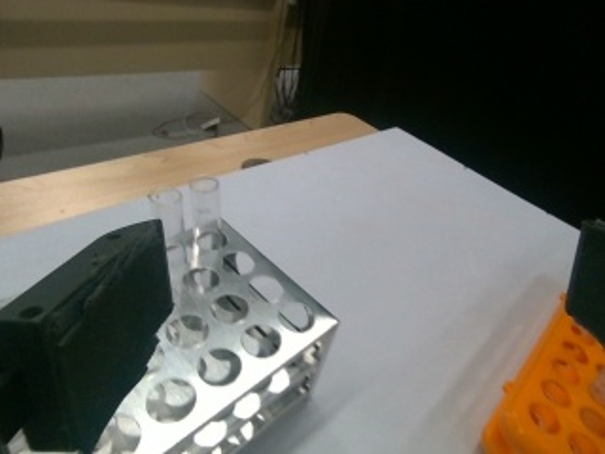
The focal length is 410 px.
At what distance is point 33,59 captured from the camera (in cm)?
130.2

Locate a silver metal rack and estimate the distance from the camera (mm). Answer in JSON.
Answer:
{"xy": [237, 331], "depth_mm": 195}

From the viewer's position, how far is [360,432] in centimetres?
24.3

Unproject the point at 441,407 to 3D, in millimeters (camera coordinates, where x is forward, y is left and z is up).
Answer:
(265, -92, -119)

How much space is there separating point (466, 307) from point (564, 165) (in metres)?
0.878

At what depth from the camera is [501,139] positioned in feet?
3.675

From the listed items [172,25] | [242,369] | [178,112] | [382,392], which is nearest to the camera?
[242,369]

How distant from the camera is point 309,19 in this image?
55.17 inches

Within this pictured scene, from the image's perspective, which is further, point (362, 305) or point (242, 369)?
point (362, 305)

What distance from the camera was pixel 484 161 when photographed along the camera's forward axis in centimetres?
117.5

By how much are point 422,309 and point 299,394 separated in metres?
0.139

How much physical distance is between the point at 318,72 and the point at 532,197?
826 millimetres

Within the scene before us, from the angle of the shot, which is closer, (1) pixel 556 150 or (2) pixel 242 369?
(2) pixel 242 369

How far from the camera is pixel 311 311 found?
21.3 centimetres

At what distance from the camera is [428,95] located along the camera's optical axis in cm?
127.5

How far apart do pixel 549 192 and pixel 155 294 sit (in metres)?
1.190

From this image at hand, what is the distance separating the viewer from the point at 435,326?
0.321 meters

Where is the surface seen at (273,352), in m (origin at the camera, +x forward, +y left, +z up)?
(0.190, 0.013, -0.058)
